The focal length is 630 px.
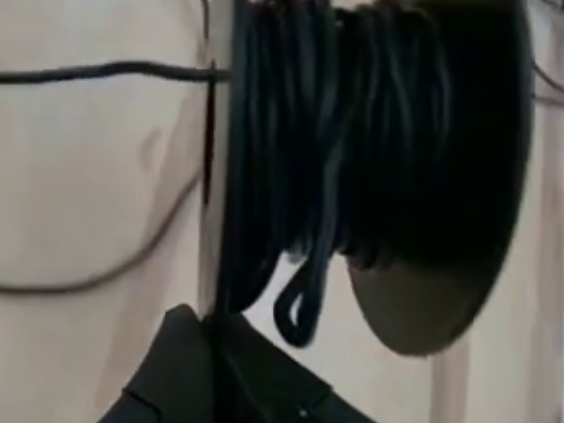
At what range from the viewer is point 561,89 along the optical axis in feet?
1.061

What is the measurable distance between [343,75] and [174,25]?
150 mm

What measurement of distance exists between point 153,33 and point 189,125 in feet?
0.127

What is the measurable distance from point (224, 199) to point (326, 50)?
0.092ft

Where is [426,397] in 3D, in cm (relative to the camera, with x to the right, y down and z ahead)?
(5.0, 6.6, 23.5)

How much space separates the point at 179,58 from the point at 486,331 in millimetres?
156

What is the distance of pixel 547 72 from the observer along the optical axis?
0.324m

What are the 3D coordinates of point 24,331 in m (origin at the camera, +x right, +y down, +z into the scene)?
(-0.077, 0.036, 0.174)

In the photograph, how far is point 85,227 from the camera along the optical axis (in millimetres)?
194

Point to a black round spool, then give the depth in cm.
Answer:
[362, 137], 10.2 cm

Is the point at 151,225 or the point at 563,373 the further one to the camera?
the point at 563,373

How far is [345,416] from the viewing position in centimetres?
6.8

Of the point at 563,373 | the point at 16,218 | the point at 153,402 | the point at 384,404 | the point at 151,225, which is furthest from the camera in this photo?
the point at 563,373

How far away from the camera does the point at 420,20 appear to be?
108 millimetres

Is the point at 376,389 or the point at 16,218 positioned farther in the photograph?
the point at 376,389

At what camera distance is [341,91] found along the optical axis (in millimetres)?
102

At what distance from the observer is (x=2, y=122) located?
0.628 ft

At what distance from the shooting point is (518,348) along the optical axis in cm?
26.2
